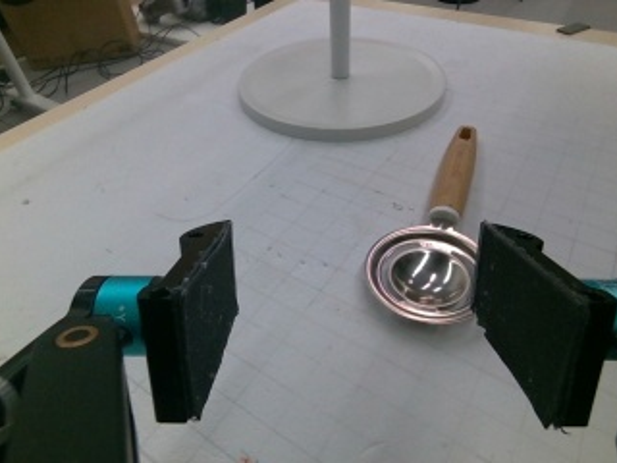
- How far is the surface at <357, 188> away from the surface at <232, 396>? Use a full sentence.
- The 3D distance between the surface at <357, 188> and the surface at <232, 396> comes to 17 centimeters.
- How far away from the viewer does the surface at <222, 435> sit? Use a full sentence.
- From where the picture was taken, the surface at <222, 435> is about 19 centimeters away.
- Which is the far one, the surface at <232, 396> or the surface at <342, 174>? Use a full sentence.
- Of the two, the surface at <232, 396> and the surface at <342, 174>, the farther is the surface at <342, 174>.
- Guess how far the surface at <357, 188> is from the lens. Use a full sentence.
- The depth of the surface at <357, 188> is 31 centimeters.
